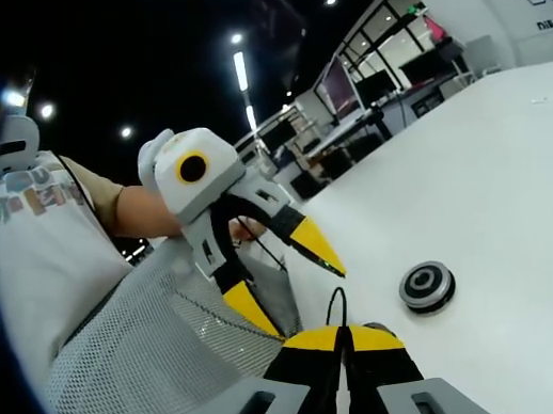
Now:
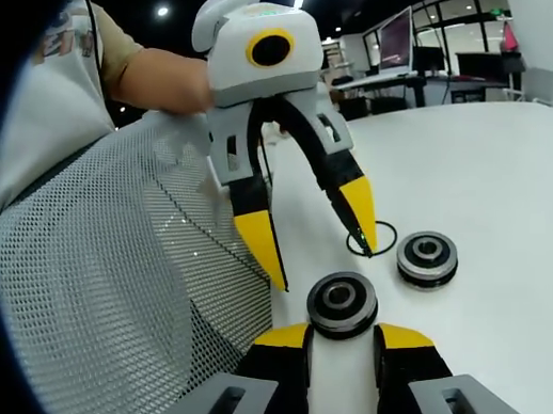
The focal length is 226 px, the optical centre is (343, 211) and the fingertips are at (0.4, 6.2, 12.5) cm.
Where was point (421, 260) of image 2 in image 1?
[420, 292]
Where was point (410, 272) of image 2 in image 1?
[414, 305]
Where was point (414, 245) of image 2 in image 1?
[411, 282]
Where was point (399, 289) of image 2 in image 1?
[411, 320]
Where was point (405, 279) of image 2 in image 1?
[413, 311]
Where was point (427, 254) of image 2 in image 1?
[424, 284]
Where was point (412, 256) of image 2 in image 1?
[412, 291]
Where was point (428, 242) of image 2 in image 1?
[422, 274]
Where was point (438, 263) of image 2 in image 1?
[435, 287]
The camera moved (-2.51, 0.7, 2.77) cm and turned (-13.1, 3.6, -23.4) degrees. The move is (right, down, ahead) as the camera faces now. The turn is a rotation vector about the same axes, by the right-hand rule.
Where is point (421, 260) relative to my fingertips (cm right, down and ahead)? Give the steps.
Match in image 1: (420, 292)
Lens distortion: small
With the camera's turn undone = (420, 292) rotated by (13.1, -3.6, 23.4) degrees = (375, 257)
Parallax in x = 375 - 421 = -46 px
Pixels from centre = 375 - 343 = 32 px
Depth = (focal length * move right - pixels from centre * move ahead) / parallax = (226 * (-2.51) - 32 * 2.77) / (-46) = (-567.26 - 88.64) / (-46) = -655.9 / (-46) = 14.3 cm
Right of the camera ≈ 5.2 cm
Down from the camera ≈ 3.3 cm
From the fingertips = (right, down, depth) - fingertips = (5.2, 3.3, 14.3) - (0.4, 6.2, 12.5) = (4.8, -2.9, 1.8) cm
If I closed now, would that point be between the fingertips? no
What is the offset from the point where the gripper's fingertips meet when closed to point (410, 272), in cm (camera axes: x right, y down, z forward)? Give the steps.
Match in image 1: (414, 305)
Lens distortion: large, but it has little effect on this depth
With the camera's turn undone = (414, 305) rotated by (13.1, -3.6, 23.4) degrees = (365, 265)
Parallax in x = 365 - 410 = -45 px
Pixels from centre = 365 - 343 = 22 px
Depth = (focal length * move right - pixels from centre * move ahead) / parallax = (226 * (-2.51) - 22 * 2.77) / (-45) = (-567.26 - 60.94) / (-45) = -628.2 / (-45) = 14.0 cm
Right of the camera ≈ 4.4 cm
Down from the camera ≈ 4.0 cm
From the fingertips = (right, down, depth) - fingertips = (4.4, 4.0, 14.0) - (0.4, 6.2, 12.5) = (4.0, -2.2, 1.5) cm
If I closed now, would that point be between the fingertips? no
